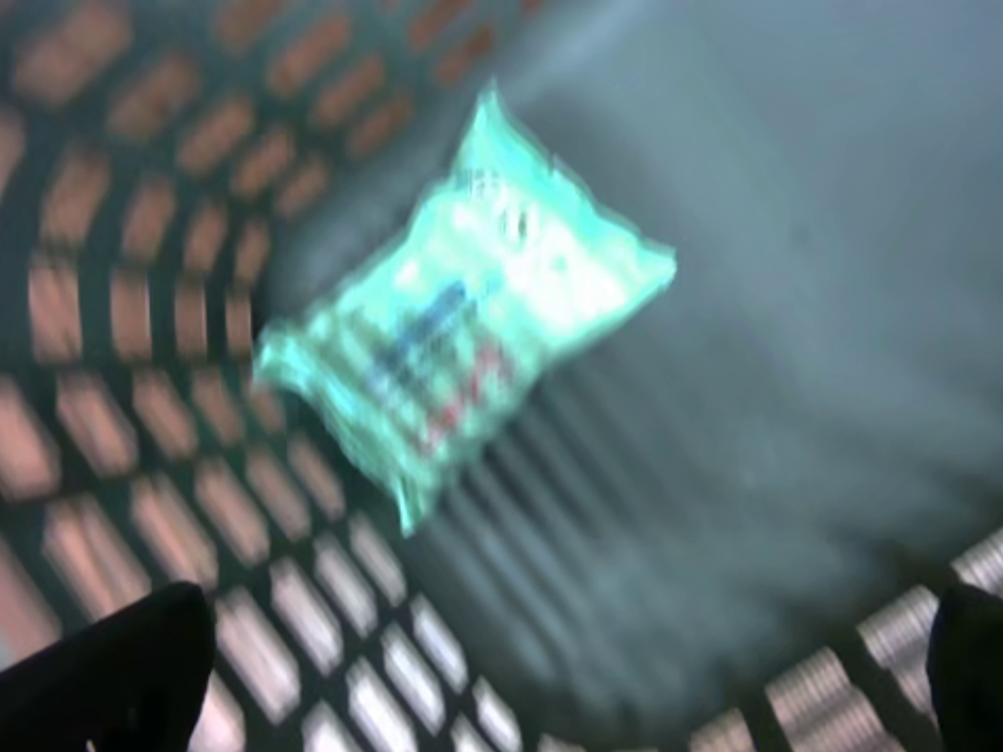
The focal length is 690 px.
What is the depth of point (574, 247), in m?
0.22
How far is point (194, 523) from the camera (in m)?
0.17
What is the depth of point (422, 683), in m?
0.21
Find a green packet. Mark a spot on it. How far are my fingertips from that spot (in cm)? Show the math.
Where the fingertips would meet: at (552, 623), depth ≈ 9.5 cm
Green packet: at (517, 272), depth ≈ 22.5 cm
Ahead = object depth - fingertip depth = 22.5 - 9.5 = 13.0 cm
Right of the fingertips ≈ -1.3 cm
Down from the fingertips ≈ -6.9 cm
Straight-line distance = sqrt(ahead^2 + right^2 + down^2) = sqrt(13.0^2 + (-1.3)^2 + (-6.9)^2) = 14.8 cm
